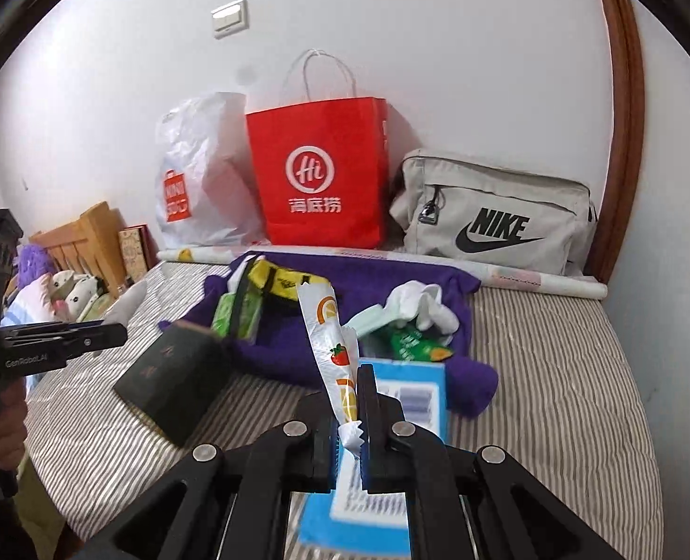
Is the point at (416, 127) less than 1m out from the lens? Yep
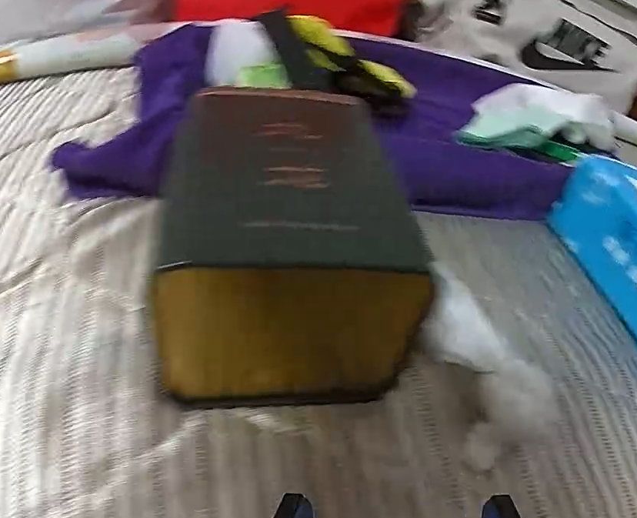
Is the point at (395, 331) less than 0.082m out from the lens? Nope
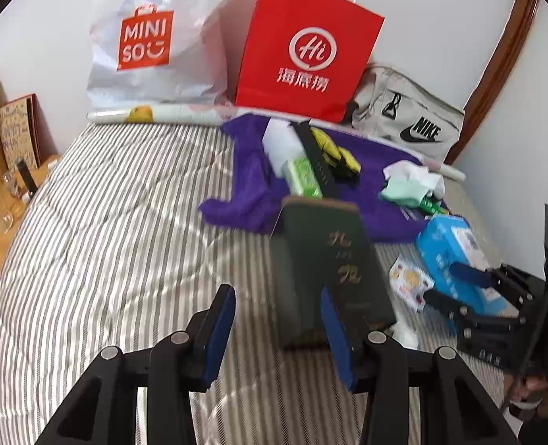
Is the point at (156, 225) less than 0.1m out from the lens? Nope
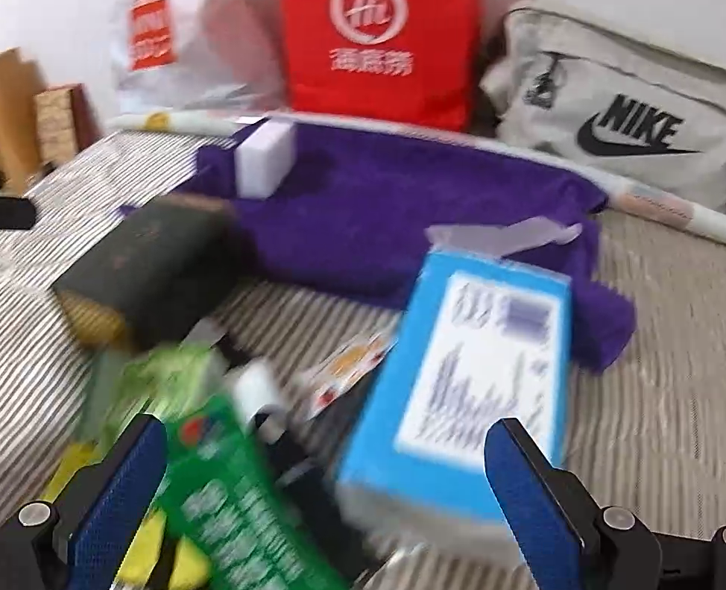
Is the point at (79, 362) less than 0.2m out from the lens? Nope
